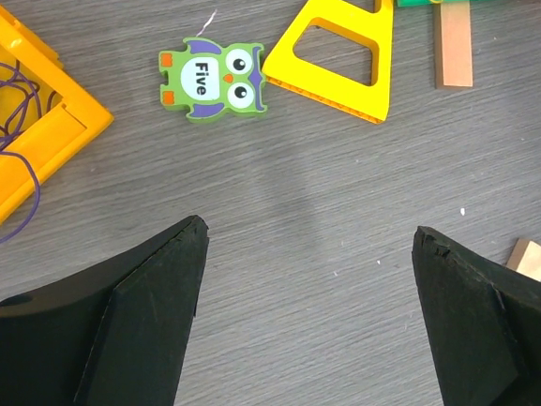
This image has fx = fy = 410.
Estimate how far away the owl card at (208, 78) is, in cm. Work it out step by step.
Physical span ~ 6.3 cm
Edge pixels: (167, 81), (263, 76)
Apparent span = sqrt((263 - 167)**2 + (81 - 76)**2) = 96 px
Distance from the camera = focal length * physical span / apparent span = 410 * 6.3 / 96 = 26.9 cm
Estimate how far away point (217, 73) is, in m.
0.270
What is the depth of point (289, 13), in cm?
30.0
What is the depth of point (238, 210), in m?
0.289
